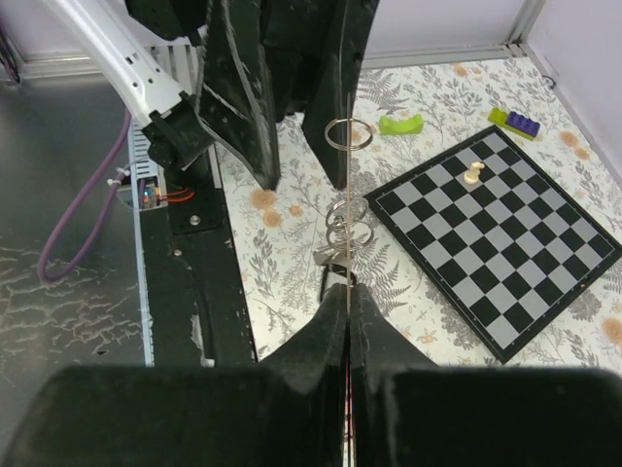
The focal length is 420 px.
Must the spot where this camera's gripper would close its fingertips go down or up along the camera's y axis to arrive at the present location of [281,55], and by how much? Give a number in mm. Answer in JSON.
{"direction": "up", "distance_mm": 128}

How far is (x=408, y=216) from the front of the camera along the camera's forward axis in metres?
0.64

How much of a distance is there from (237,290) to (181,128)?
0.725 ft

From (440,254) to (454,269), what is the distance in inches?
1.15

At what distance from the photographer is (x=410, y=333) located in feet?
1.87

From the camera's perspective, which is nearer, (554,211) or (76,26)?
(76,26)

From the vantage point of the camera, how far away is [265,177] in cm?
23.3

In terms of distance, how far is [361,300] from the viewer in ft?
0.39

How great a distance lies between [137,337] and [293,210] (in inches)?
10.77

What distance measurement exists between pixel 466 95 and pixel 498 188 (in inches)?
9.38

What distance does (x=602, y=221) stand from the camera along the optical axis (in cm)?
68.4

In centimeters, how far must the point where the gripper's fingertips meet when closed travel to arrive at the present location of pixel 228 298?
45.3

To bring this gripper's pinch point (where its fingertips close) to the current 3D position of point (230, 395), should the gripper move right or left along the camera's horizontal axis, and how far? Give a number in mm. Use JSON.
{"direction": "left", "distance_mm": 20}

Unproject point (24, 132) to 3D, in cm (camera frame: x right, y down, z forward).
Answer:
(-44.0, -15.6, 69.3)

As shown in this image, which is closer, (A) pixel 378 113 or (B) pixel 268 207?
(B) pixel 268 207

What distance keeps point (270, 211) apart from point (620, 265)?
577mm

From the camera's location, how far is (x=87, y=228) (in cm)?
61.6

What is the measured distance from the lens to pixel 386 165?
0.71 meters

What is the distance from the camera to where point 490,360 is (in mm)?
556

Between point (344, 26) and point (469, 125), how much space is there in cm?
60.4

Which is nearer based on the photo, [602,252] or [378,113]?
[602,252]

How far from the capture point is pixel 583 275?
60.7 cm

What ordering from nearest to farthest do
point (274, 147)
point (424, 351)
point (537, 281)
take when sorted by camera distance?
point (274, 147), point (424, 351), point (537, 281)

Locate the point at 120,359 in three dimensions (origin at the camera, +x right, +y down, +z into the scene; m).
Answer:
(-0.230, 0.154, 0.532)

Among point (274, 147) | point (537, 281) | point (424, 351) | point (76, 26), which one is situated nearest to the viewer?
point (274, 147)

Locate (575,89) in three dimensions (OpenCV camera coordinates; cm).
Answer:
(55.1, -30.1, 82.3)

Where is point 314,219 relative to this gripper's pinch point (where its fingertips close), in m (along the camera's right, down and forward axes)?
(-0.007, -0.041, 0.501)
